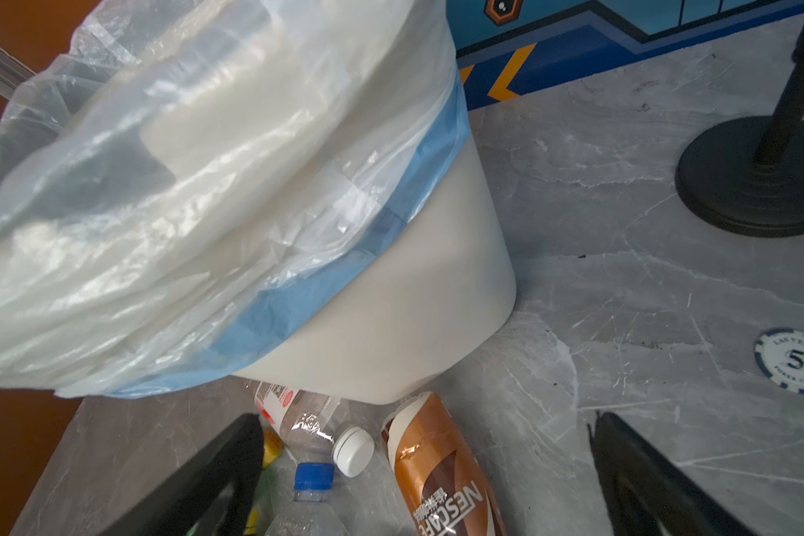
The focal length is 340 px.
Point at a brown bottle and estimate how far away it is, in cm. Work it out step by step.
Pixel: (443, 483)
Edge pixels: (404, 498), (478, 464)
Span in pixels = sqrt((478 - 404)^2 + (498 - 464)^2) = 81 px
Actual span: about 5.6 cm
Depth = focal length * actual span / span in pixels = 340 * 5.6 / 81 = 23.5 cm
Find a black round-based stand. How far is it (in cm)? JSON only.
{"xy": [785, 200], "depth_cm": 26.2}
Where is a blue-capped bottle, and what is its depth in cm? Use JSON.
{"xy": [306, 525], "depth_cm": 29.9}
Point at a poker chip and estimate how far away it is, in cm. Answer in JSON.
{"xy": [795, 360], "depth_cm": 22.5}
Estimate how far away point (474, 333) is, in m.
0.286
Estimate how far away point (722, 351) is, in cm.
24.5
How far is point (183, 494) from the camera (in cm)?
6.7
